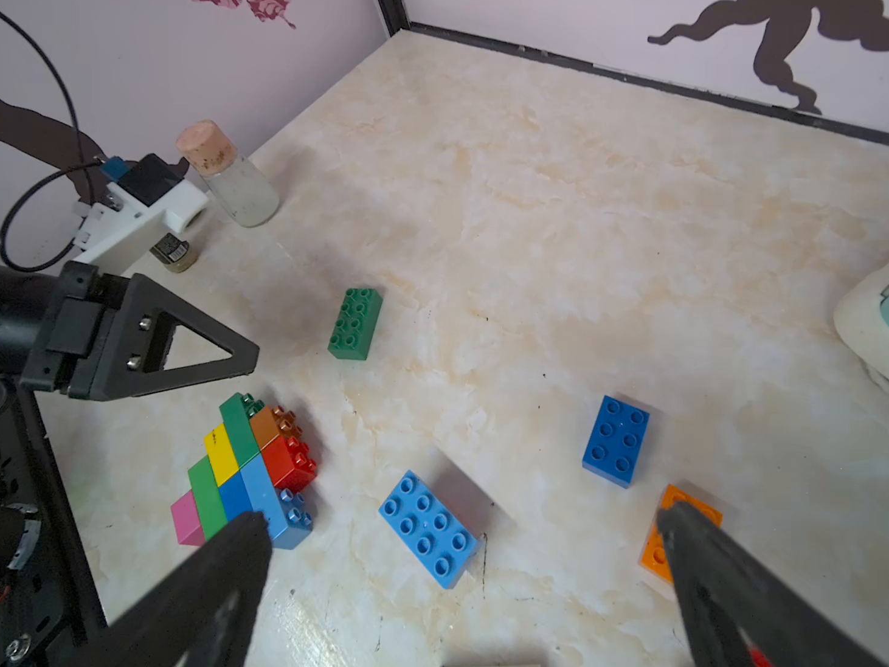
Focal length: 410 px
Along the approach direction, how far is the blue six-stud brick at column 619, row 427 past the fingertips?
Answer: 6.4 inches
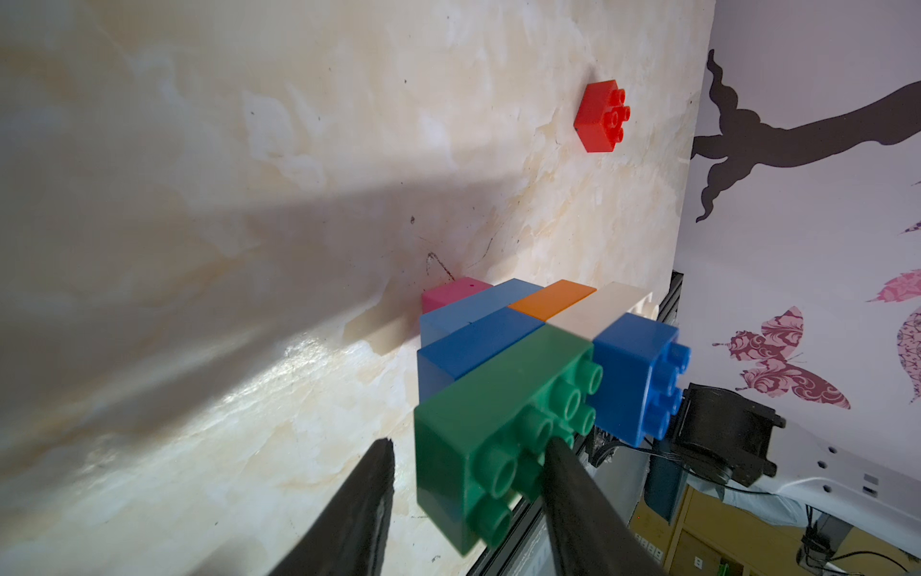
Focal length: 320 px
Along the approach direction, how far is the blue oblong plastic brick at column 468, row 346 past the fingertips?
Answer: 1.0 inches
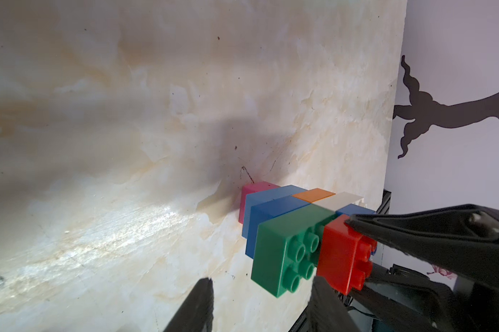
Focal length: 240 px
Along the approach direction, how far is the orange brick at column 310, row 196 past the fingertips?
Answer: 3.7 inches
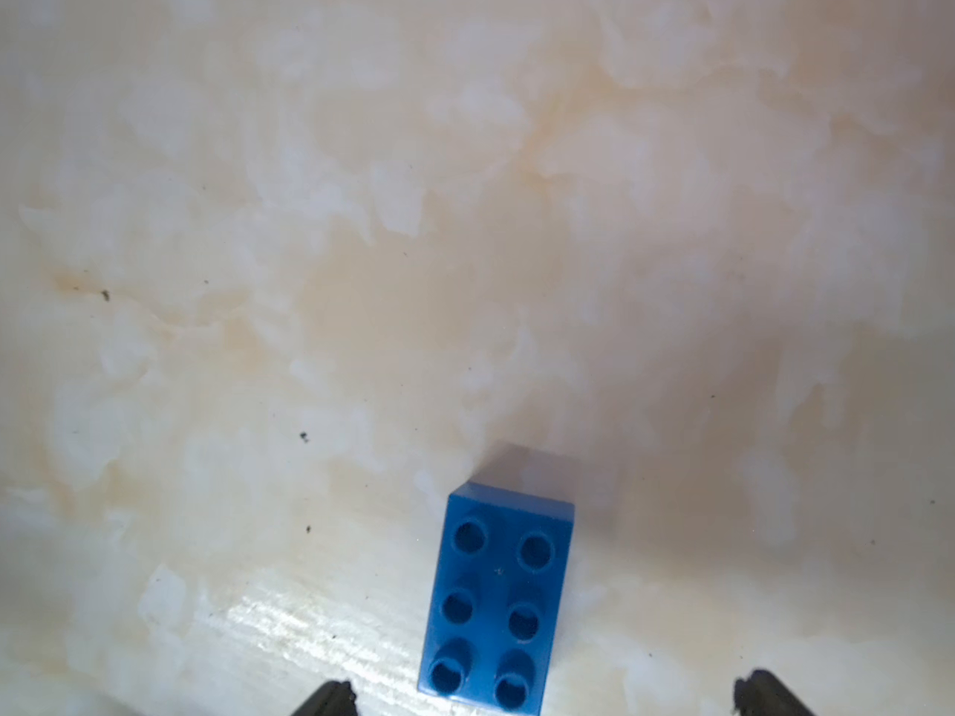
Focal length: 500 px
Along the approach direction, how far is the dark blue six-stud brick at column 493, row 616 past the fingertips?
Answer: 1.2 inches
